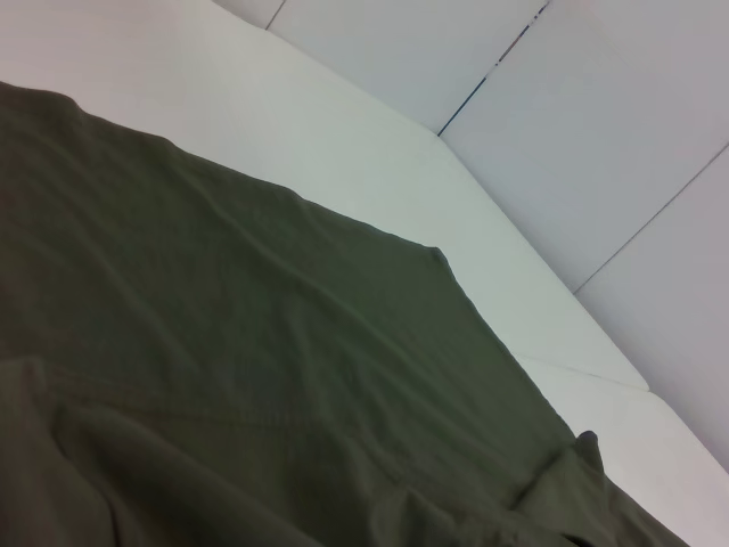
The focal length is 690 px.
> How far away does the surface at (622,271) sit from the point where this was shot?
(1) 97.3 cm
(2) 49.1 cm
1
> Depth of the surface at (425,421) from the viewer?
(1) 130.9 cm
(2) 62.6 cm
(3) 90.5 cm
(4) 43.3 cm
4
> From the camera, how far is the surface at (445,376)?
(1) 103.1 cm
(2) 217.8 cm
(3) 48.8 cm
(4) 23.1 cm
3
